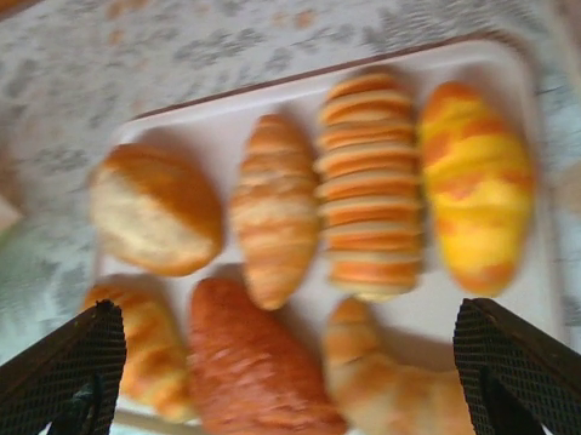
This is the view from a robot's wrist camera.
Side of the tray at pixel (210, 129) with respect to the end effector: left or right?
Confirmed: left.
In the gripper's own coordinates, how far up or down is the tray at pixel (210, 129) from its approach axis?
Go 8.8 cm down.
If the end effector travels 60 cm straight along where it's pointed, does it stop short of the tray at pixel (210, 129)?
no
